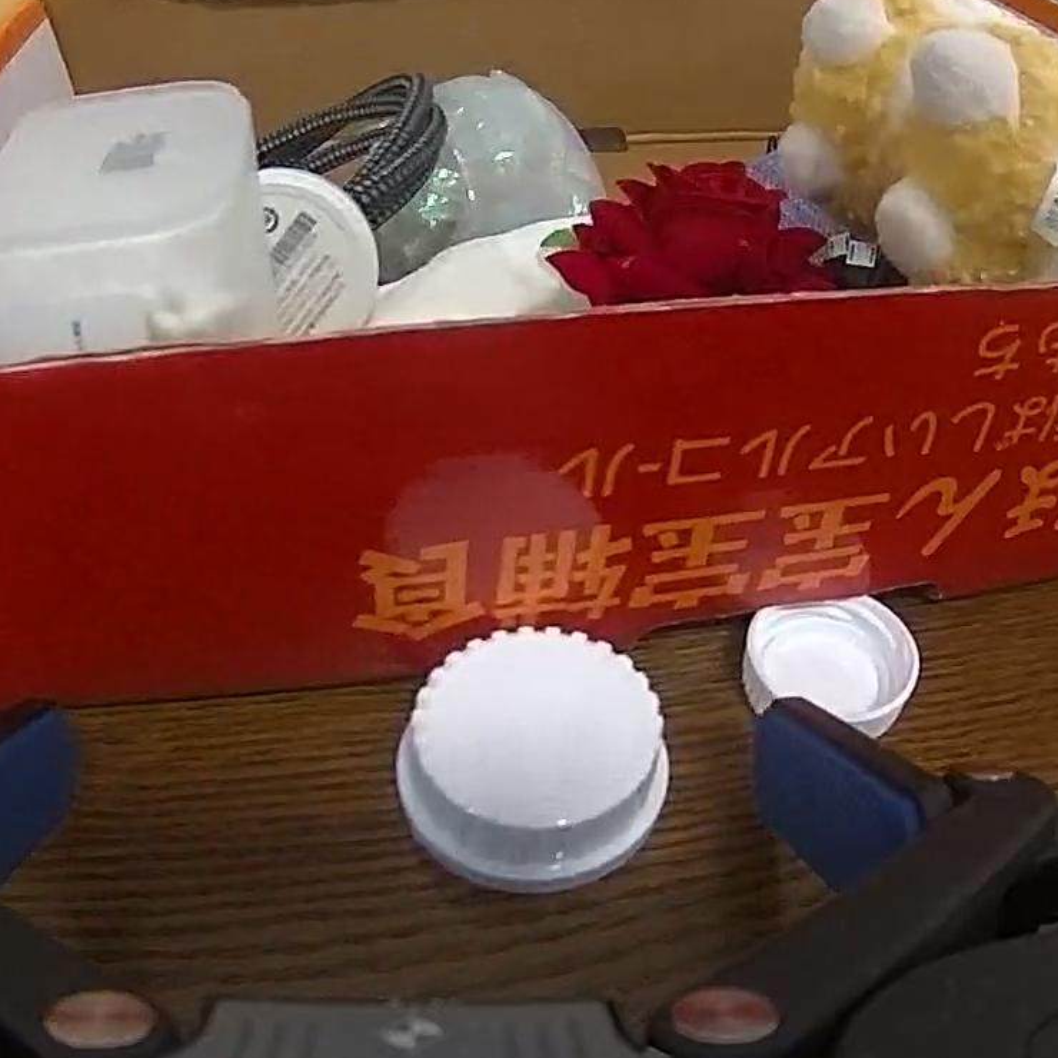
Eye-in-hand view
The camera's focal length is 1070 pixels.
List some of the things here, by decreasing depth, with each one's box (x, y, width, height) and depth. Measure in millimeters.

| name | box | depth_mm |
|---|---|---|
| black coiled cable | [257, 73, 189, 154] | 234 |
| white plastic bottle cap | [259, 167, 120, 169] | 206 |
| red artificial rose | [549, 162, 285, 144] | 196 |
| white plastic bottle cap | [743, 598, 178, 138] | 165 |
| white plastic bottle cap | [396, 628, 272, 264] | 146 |

